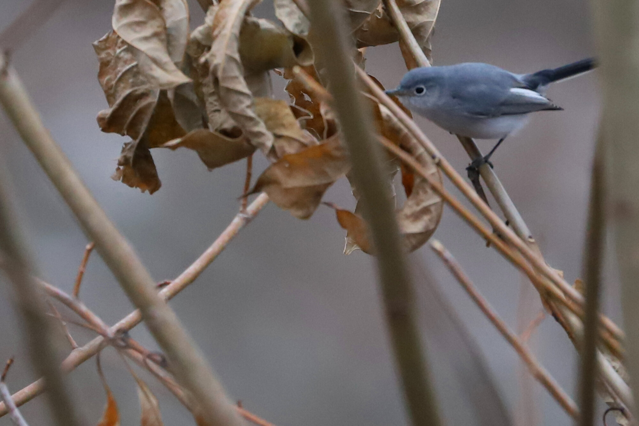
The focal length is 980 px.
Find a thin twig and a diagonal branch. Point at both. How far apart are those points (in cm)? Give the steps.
Thin twig: pixel (457, 205), depth ≈ 42.9 cm
Diagonal branch: pixel (506, 332), depth ≈ 41.6 cm
Offset in the image plane ≈ 5.7 cm
Depth offset = 42.9 − 41.6 = 1.3 cm
Distance = √(offset in the image plane² + depth offset²) = √(5.7² + 1.3²) = 5.8 cm
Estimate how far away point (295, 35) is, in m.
0.551
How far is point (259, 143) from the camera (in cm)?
50.6
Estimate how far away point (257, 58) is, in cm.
54.1
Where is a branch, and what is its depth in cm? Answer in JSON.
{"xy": [483, 206], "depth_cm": 44.2}
